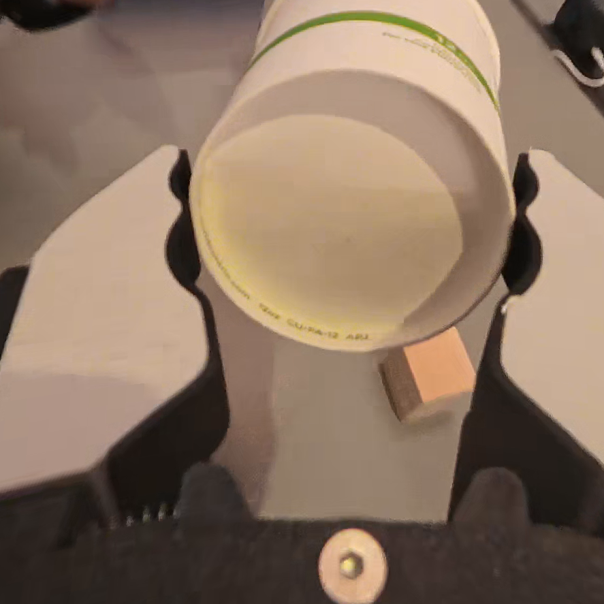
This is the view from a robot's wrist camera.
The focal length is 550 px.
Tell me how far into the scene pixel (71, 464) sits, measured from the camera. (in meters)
0.069 m.
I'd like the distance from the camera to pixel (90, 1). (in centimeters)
26.5 cm.
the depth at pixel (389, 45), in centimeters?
9.1 cm.
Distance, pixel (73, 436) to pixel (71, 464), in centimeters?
0.4 cm.
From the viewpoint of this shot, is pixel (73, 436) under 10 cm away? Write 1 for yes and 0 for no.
1
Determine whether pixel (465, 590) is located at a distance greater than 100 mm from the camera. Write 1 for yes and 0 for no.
0
